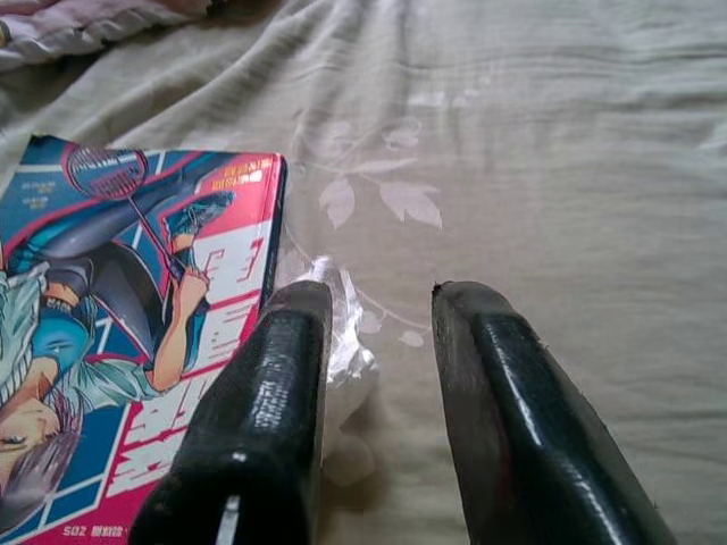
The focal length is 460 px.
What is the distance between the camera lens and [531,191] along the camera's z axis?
27.5 centimetres

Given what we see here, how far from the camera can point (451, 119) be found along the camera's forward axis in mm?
308

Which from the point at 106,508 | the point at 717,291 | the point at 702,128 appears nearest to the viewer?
the point at 106,508

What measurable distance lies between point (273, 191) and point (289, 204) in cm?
1.2

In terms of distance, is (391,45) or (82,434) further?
(391,45)

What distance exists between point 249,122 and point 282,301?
0.252m

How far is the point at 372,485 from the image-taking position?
187 mm

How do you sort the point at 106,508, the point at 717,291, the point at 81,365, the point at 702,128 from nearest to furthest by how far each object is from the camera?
the point at 106,508 → the point at 81,365 → the point at 717,291 → the point at 702,128

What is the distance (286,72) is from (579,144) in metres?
0.211

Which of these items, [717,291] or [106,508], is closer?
[106,508]

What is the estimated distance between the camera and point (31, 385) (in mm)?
199

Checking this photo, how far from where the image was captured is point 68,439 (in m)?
0.188

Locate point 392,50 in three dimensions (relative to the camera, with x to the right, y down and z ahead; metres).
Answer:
(0.023, -0.171, 0.345)

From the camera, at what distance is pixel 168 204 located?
0.257 meters

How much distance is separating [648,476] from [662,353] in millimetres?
60

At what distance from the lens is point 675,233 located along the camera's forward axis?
0.258m

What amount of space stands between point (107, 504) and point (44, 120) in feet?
0.858

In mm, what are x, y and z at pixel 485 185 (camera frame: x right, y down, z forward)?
(75, -54, 277)

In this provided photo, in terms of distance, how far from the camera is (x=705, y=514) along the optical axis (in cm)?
18.6

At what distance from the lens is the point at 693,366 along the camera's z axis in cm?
21.7

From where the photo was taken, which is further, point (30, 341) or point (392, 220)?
point (392, 220)

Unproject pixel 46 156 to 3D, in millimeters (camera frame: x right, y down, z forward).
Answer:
(-185, -69, 263)

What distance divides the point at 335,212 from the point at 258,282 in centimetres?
6.5
